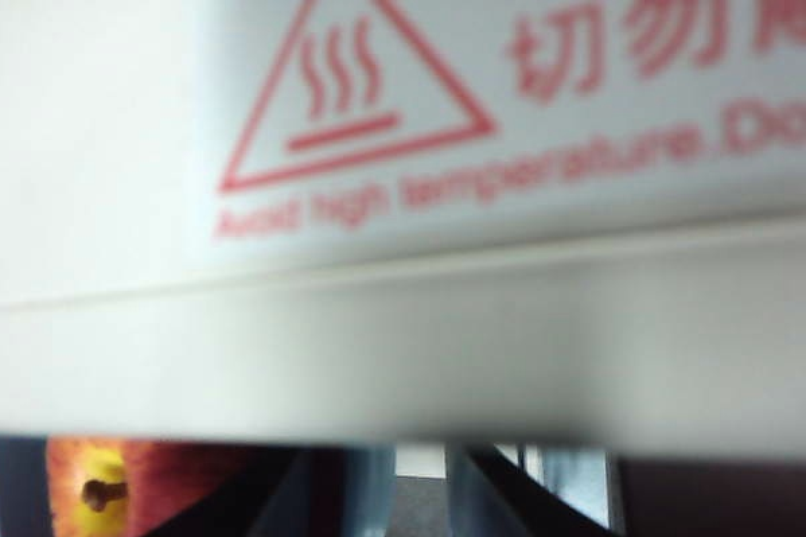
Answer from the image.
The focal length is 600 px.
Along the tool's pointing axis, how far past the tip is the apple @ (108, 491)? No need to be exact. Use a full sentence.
The approach depth from the fingertips to the apple @ (108, 491) is about 10 millimeters.
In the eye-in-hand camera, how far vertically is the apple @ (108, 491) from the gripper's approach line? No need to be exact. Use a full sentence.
In the wrist view, the vertical jog that puts the tool tip in line with the apple @ (108, 491) is 21 millimeters down.
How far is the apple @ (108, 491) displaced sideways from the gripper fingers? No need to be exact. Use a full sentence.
Measured sideways from the fingers, the position of the apple @ (108, 491) is 69 millimeters to the left.
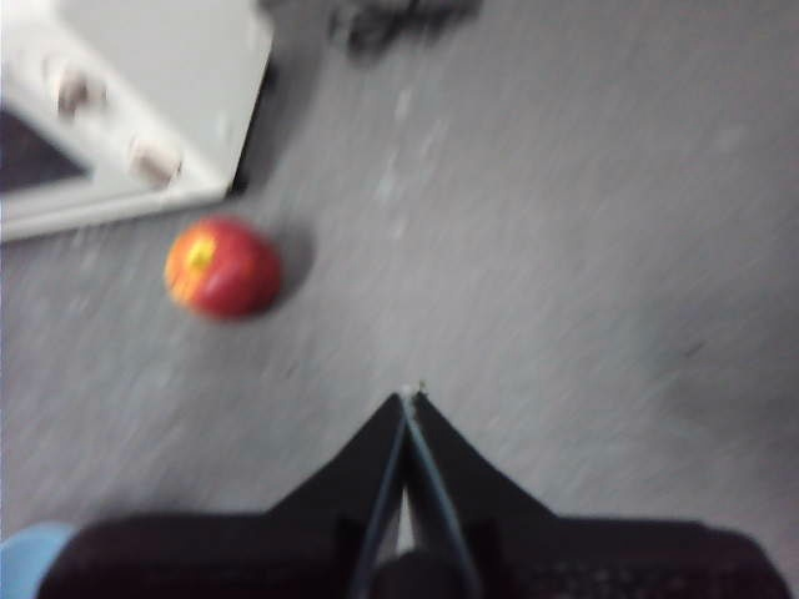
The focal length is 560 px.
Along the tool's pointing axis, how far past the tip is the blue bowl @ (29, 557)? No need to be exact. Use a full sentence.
The approach depth from the fingertips to the blue bowl is about 141 millimeters.
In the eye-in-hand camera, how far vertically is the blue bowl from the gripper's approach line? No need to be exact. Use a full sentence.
In the wrist view, the vertical jog that puts the tool tip in line with the blue bowl is 194 millimeters down.
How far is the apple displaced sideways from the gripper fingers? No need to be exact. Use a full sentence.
Measured sideways from the fingers, the position of the apple is 123 millimeters to the left.
